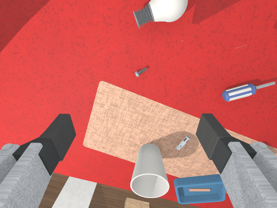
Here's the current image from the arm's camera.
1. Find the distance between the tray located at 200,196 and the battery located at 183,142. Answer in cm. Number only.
23.0
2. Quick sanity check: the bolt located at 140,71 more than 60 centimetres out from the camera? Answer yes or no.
no
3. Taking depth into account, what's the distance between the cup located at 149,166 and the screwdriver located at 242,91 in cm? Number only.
23.0
